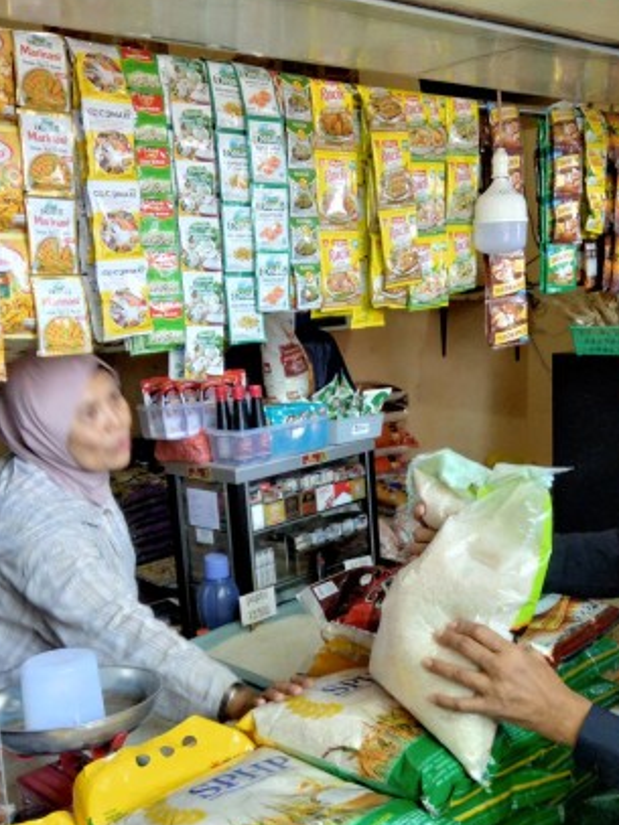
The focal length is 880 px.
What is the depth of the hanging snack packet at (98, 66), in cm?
164.3
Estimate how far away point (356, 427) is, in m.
2.49
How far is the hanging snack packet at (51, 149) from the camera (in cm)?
158.0
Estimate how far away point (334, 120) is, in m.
2.08
